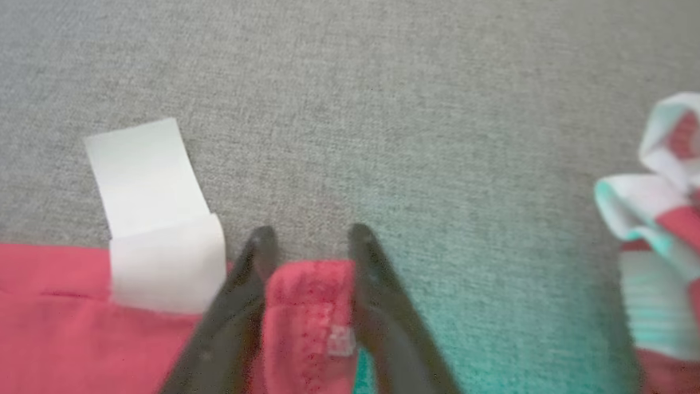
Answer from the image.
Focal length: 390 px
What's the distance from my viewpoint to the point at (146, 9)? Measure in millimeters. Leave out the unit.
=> 150
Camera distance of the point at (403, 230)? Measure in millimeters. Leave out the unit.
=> 112
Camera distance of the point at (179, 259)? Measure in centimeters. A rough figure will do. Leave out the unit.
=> 10
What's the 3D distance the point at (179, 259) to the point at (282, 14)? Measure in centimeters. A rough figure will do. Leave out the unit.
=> 10
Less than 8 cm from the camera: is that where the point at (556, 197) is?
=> no
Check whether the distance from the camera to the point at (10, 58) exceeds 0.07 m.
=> yes
